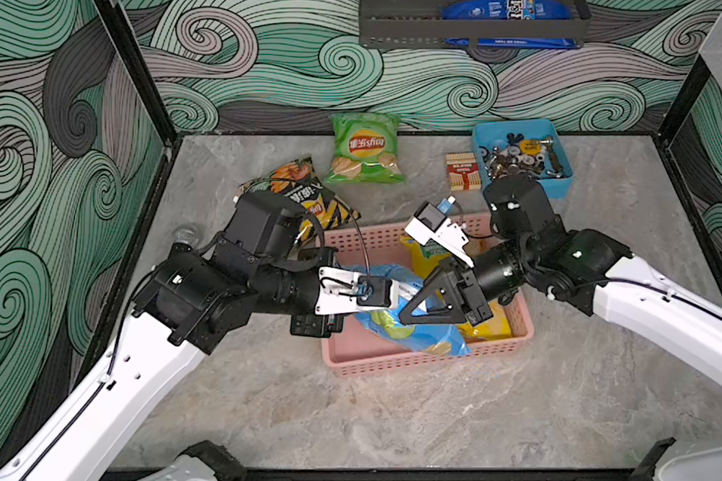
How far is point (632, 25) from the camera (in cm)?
105.8
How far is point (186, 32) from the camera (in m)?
1.075
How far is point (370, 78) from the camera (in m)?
1.167
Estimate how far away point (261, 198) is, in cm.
52.7
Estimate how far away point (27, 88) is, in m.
0.807
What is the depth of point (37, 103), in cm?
82.5
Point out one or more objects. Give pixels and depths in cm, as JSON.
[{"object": "blue packet on shelf", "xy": [483, 7], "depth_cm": 94.9}, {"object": "red playing card box", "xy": [464, 175], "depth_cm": 113.5}]
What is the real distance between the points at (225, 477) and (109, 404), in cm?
29.3
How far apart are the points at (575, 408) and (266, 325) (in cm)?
53.8
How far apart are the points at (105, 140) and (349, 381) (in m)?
0.656
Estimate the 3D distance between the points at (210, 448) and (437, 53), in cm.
82.4
